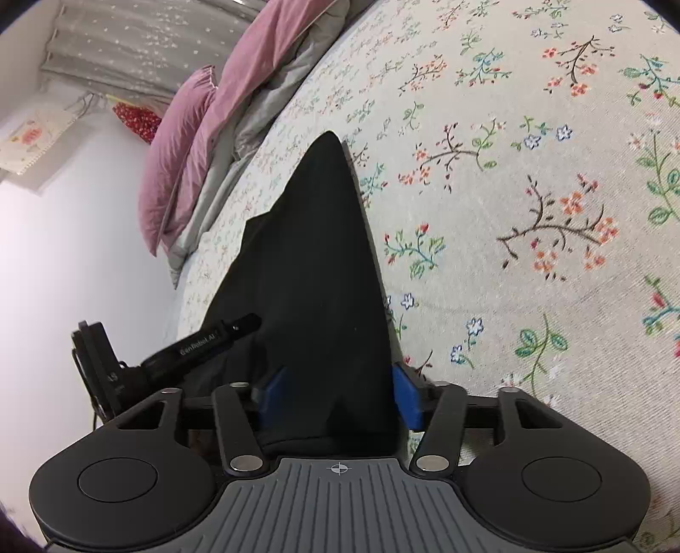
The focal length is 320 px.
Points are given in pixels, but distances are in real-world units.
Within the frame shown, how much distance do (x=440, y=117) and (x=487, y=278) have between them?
12.7 centimetres

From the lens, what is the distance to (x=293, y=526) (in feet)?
0.132

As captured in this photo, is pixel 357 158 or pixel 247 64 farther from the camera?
pixel 247 64

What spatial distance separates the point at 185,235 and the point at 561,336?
1114 millimetres

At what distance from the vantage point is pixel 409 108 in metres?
0.219

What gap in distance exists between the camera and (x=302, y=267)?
23.3 centimetres

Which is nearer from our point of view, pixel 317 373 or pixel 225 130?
pixel 317 373

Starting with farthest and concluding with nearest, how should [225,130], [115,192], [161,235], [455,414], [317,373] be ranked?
[115,192], [161,235], [225,130], [317,373], [455,414]

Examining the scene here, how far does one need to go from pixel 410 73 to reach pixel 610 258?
24.4 cm

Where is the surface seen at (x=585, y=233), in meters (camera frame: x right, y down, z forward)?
(0.094, -0.023, 0.094)

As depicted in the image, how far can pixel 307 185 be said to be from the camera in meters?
0.289

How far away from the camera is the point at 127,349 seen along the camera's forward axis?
4.428 ft

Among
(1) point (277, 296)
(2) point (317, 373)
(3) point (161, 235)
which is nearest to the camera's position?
(2) point (317, 373)

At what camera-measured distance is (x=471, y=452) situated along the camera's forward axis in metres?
0.098

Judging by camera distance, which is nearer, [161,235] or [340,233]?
[340,233]

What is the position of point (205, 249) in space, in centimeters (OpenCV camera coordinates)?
(-35.9, -11.4, 76.1)

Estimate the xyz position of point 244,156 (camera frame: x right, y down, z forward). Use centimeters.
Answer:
(-25.5, -35.3, 73.5)

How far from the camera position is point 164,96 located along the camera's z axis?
74.54 inches

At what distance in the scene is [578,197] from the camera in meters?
0.099

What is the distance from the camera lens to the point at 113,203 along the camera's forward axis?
5.385ft

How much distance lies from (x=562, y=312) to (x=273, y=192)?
42.1 cm

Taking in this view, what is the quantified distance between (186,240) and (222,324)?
883 mm

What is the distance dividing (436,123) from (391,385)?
0.558 ft
